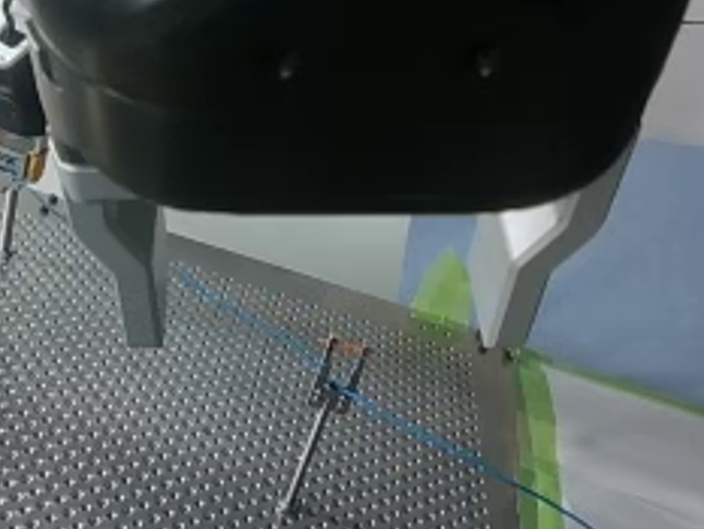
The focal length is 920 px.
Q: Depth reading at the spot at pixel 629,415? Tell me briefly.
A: That's 1054 mm.
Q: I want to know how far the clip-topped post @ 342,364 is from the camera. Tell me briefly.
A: The depth is 679 mm.
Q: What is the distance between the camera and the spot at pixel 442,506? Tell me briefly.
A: Roughly 800 mm from the viewpoint.
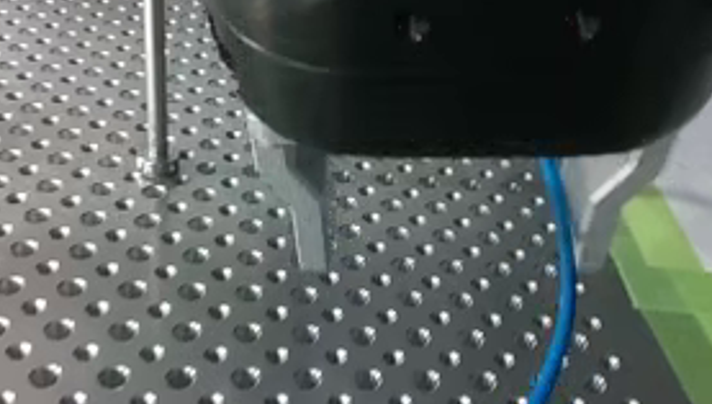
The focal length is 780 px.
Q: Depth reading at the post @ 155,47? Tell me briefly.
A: That's 308 mm.
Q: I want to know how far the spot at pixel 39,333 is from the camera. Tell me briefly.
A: The depth is 256 mm.
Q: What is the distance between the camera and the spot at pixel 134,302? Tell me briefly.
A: Roughly 272 mm from the viewpoint.
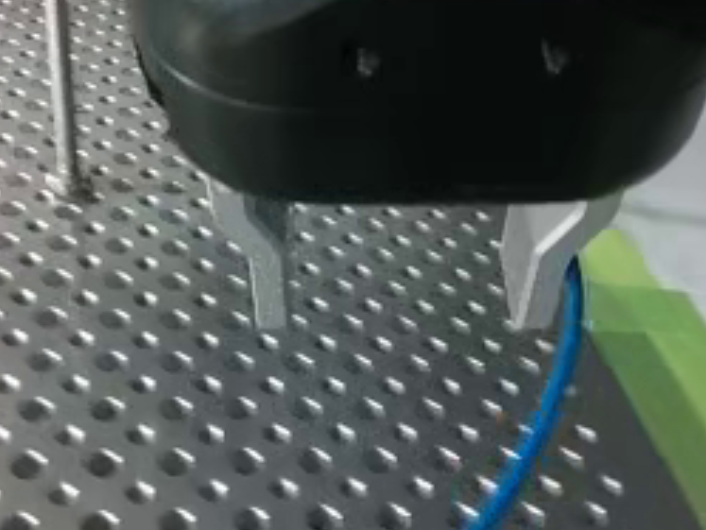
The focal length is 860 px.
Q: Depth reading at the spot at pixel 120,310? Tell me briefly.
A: That's 291 mm.
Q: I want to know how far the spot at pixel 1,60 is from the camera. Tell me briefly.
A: The depth is 416 mm.
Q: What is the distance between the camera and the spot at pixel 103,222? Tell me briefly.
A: Roughly 328 mm from the viewpoint.
